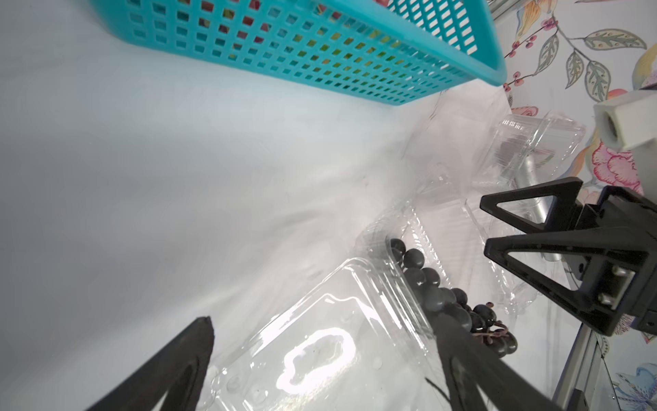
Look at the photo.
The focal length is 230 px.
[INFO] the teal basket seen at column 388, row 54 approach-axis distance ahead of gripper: 139mm.
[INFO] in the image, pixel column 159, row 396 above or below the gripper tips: Below.
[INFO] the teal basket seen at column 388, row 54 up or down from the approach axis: Up.
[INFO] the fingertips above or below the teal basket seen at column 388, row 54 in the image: Below.
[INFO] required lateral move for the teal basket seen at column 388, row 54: Right.
